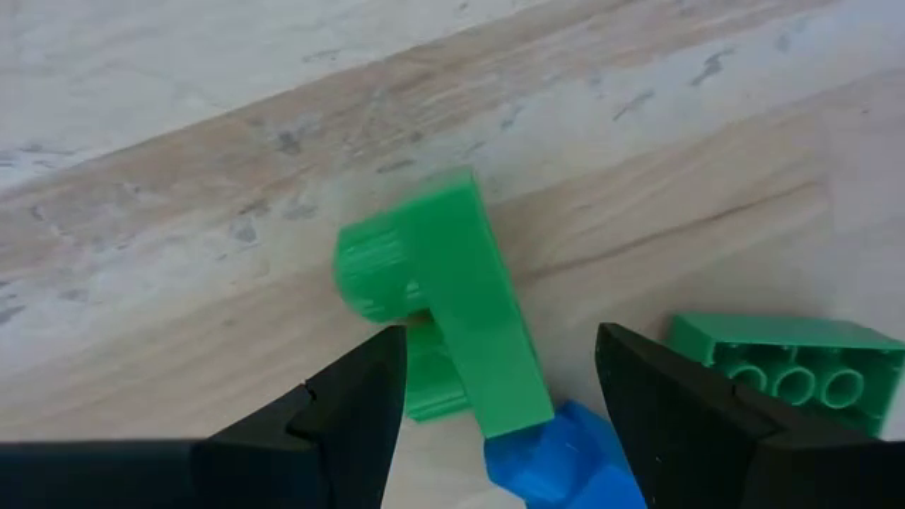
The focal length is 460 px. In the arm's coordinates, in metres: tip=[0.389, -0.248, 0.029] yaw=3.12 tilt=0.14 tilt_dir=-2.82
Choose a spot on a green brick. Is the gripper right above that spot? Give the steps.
Green brick: pixel (450, 318)
Going straight down, the gripper lands at: (497, 337)
Error right in the picture ≈ -0.011 m
Error up in the picture ≈ 0.005 m
Picture right, in the arm's axes = (cos(yaw), sin(yaw)) = (cos(3.12), sin(3.12)) = (-1.000, 0.022)
Picture up, in the arm's axes = (-sin(yaw), cos(yaw)) = (-0.022, -1.000)
Move = error right × picture right + error up × picture up = -0.011 × (-1.000, 0.022) + 0.005 × (-0.022, -1.000) = (0.011, -0.005) m
Goal = tip + move = (0.389, -0.248) + (0.011, -0.005) = (0.400, -0.253) m
Distance to move = √(0.011² + (-0.005)²) = 0.012 m
Lined up (within 0.02 m)? 0.012 < 0.02, so yes
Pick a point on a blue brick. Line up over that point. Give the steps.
Blue brick: pixel (566, 460)
Going straight down, the gripper lands at: (497, 337)
Error right in the picture ≈ 0.020 m
Error up in the picture ≈ -0.041 m
Picture right, in the arm's axes = (cos(yaw), sin(yaw)) = (cos(3.12), sin(3.12)) = (-1.000, 0.022)
Picture up, in the arm's axes = (-sin(yaw), cos(yaw)) = (-0.022, -1.000)
Move = error right × picture right + error up × picture up = 0.020 × (-1.000, 0.022) + (-0.041) × (-0.022, -1.000) = (-0.019, 0.041) m
Goal = tip + move = (0.389, -0.248) + (-0.019, 0.041) = (0.370, -0.207) m
Distance to move = √((-0.019)² + 0.041²) = 0.045 m
Lined up before moving (within 0.02 m)? 0.045 ≥ 0.02, so no
